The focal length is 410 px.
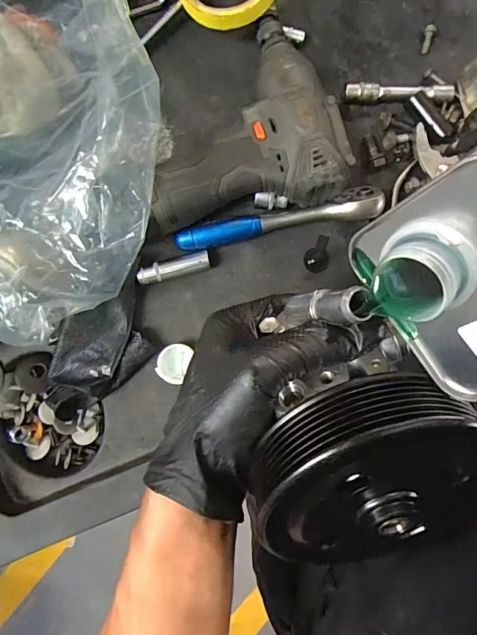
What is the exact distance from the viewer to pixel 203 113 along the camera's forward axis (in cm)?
37.0

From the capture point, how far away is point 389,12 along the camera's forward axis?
36.6 cm

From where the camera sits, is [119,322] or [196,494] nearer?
[196,494]

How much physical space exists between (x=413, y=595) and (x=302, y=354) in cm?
15.1

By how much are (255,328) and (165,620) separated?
0.522 feet

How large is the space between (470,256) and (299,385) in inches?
3.96

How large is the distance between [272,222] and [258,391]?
0.655 feet

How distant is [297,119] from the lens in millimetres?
315

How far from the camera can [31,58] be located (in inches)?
12.02

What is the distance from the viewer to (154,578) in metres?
0.211

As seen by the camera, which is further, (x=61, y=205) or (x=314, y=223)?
(x=314, y=223)

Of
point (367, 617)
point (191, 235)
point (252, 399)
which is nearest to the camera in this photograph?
point (252, 399)

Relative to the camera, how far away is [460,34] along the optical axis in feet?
1.203

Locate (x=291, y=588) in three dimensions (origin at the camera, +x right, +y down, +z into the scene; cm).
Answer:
(4.5, 22.8, 34.7)

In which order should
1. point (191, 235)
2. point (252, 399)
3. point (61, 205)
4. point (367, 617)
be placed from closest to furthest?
point (252, 399) → point (367, 617) → point (61, 205) → point (191, 235)

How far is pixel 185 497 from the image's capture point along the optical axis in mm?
202

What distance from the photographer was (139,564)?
213mm

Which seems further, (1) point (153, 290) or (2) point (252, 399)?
(1) point (153, 290)

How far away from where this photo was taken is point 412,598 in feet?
0.735

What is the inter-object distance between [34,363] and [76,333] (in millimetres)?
63

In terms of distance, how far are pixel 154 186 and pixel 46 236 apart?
86 mm

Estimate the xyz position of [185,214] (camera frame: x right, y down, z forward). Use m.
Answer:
(-0.042, -0.082, 0.329)

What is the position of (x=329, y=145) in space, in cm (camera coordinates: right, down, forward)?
(6.9, -13.0, 31.3)
